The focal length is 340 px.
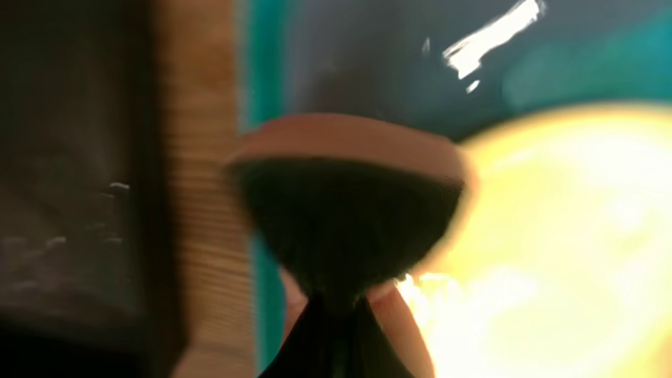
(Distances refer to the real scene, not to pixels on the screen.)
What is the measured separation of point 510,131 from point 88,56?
0.208m

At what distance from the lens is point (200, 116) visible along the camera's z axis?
17.2cm

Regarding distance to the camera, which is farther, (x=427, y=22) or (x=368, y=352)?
(x=427, y=22)

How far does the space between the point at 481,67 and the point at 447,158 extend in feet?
0.133

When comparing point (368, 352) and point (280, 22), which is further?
point (280, 22)

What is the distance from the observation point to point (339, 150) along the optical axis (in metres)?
0.151

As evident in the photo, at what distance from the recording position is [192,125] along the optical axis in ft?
0.572

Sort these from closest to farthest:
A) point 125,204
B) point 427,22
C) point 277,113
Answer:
1. point 427,22
2. point 277,113
3. point 125,204

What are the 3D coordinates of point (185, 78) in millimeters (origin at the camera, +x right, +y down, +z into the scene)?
(-75, -55, 167)

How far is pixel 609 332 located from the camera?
6.73 inches

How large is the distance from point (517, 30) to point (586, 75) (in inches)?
1.34

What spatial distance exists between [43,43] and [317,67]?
143mm

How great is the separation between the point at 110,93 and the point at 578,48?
0.218m

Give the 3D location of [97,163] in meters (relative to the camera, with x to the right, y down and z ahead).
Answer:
(-0.135, -0.015, 0.189)

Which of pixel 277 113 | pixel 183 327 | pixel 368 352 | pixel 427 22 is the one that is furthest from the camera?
pixel 183 327

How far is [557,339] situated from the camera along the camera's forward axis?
17.7cm

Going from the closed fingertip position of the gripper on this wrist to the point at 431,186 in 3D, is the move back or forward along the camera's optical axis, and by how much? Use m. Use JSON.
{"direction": "forward", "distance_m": 0.063}

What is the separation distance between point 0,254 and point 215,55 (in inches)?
8.06

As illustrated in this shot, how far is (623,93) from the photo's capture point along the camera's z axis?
5.45 inches

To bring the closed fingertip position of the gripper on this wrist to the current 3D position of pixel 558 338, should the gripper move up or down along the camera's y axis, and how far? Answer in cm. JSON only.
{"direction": "down", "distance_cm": 4.4}

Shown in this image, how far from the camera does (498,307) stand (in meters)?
0.176

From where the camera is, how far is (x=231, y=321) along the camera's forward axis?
213 mm

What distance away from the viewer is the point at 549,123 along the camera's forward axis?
0.145 m

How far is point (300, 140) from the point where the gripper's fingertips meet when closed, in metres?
0.084

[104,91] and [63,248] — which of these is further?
[63,248]

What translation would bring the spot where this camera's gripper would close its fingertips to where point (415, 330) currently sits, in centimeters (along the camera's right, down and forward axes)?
(4.3, 4.3, 9.1)

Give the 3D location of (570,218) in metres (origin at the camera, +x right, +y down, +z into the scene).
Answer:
(0.107, 0.013, 0.156)
